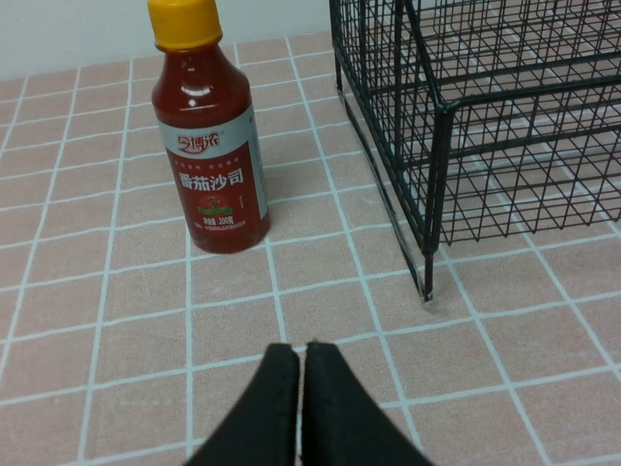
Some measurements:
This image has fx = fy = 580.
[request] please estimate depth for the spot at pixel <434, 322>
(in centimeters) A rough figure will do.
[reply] 29 cm, roughly.
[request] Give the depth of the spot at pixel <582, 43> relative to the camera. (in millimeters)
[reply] Approximately 494 mm.
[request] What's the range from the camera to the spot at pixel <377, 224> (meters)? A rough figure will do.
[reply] 0.35 m from the camera.
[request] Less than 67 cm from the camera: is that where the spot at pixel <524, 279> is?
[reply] Yes.
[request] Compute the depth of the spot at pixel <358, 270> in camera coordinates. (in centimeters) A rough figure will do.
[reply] Depth: 32 cm.
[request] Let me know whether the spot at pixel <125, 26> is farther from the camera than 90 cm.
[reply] No.
